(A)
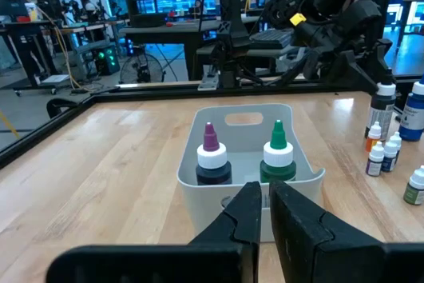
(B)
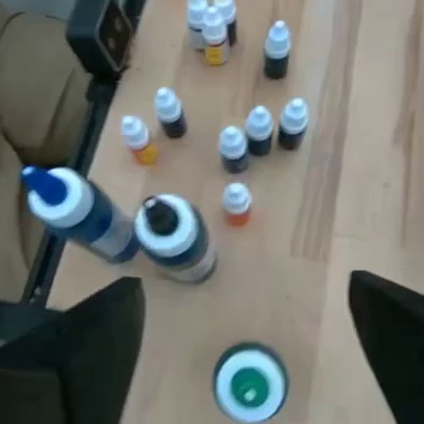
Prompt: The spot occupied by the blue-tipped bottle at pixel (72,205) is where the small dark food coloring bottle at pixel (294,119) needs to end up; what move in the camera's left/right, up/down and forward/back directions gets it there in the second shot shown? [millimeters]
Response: 122 millimeters left, 58 millimeters down, 65 millimeters back

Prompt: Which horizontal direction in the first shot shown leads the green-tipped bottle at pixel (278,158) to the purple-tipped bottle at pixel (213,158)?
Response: left

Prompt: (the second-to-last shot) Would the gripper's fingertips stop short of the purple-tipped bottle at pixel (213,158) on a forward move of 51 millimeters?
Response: yes

